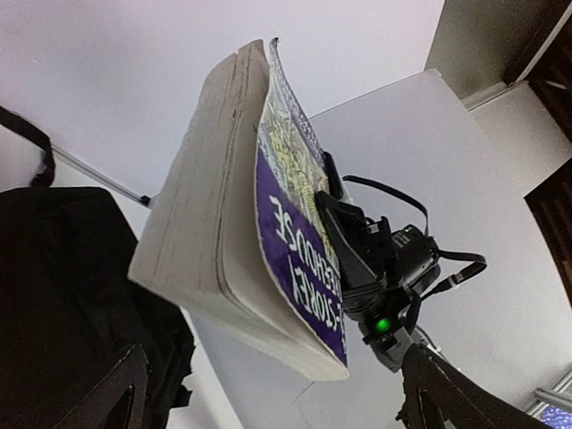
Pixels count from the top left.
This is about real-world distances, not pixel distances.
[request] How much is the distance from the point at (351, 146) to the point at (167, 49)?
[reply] 21.1 inches
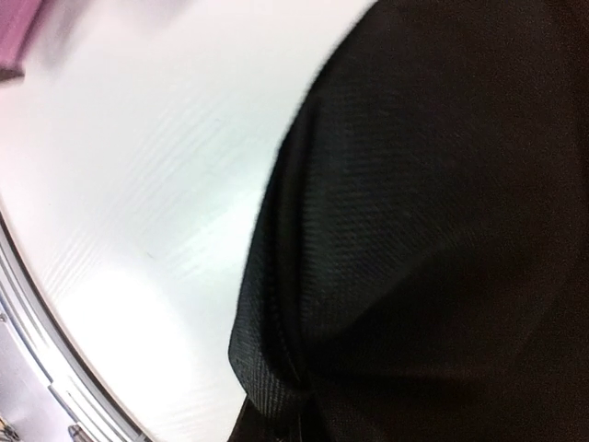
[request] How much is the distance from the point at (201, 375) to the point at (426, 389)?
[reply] 5.4 inches
